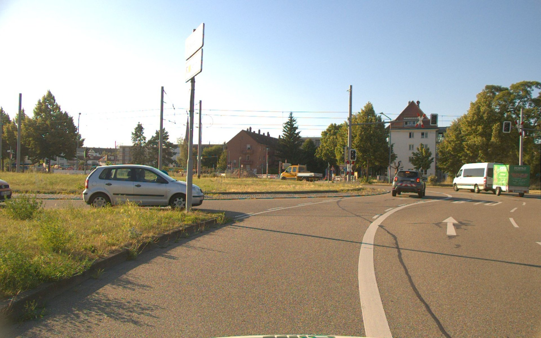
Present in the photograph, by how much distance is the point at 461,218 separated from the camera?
51.8 feet

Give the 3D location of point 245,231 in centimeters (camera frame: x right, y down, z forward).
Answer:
(-68, 147, 1066)

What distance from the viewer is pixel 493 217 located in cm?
1679

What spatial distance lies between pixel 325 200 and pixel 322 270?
15121mm

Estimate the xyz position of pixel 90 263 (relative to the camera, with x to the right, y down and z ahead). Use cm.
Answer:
(-208, 105, 514)

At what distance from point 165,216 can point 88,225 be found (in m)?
2.16

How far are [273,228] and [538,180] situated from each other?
7005 cm

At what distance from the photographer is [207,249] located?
823cm

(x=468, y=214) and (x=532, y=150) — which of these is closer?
(x=468, y=214)

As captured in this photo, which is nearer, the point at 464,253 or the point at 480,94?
the point at 464,253

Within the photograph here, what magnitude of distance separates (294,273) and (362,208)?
12.1m

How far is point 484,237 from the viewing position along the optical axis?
11.5 metres

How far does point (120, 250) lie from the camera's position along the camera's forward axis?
22.9 ft

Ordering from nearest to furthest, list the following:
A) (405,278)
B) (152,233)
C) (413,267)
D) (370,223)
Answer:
(405,278) → (413,267) → (152,233) → (370,223)

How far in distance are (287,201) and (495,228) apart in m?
9.17

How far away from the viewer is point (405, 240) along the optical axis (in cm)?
1056

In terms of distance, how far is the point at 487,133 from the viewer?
5445 centimetres

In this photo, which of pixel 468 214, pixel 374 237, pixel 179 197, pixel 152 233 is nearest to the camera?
pixel 152 233

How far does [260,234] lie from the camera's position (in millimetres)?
10479

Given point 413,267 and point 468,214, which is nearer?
point 413,267

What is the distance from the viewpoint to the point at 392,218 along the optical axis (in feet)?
49.8

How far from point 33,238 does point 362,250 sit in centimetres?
582

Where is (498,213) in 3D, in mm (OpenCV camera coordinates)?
(8878, 1806, 18043)
